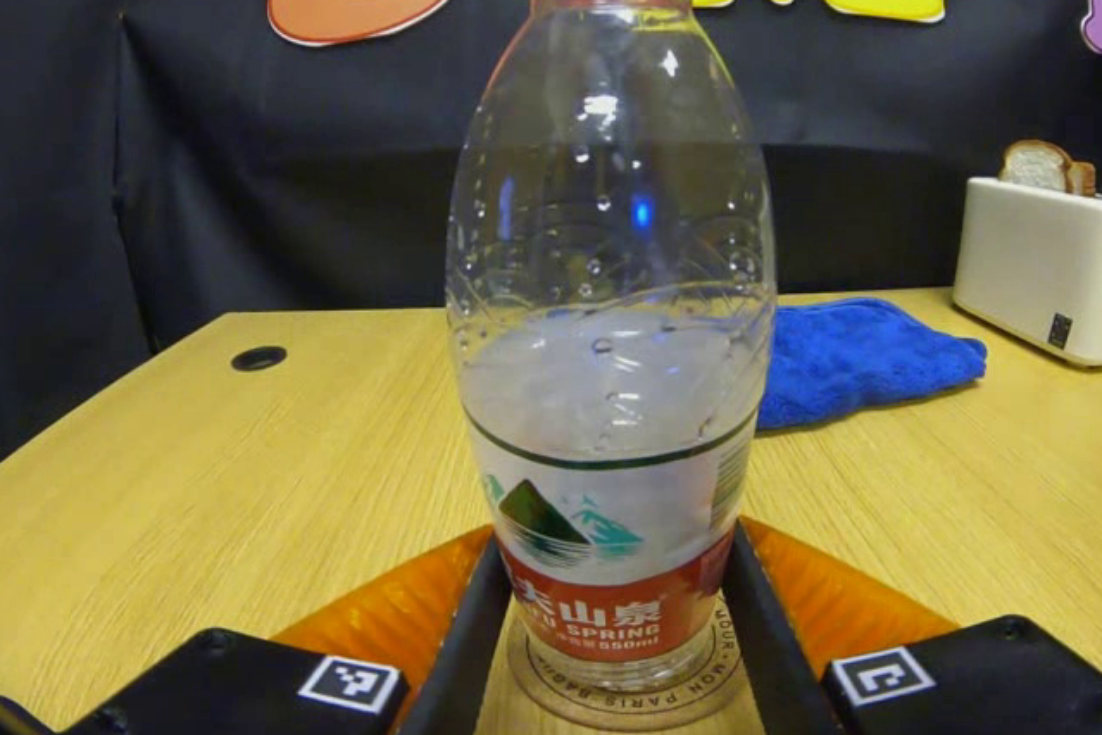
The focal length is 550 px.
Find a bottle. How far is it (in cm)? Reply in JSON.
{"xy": [613, 283], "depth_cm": 8.2}
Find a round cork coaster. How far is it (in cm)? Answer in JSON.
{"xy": [613, 711], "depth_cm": 12.5}
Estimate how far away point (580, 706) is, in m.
0.126
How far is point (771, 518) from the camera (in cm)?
21.8
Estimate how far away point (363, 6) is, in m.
0.459
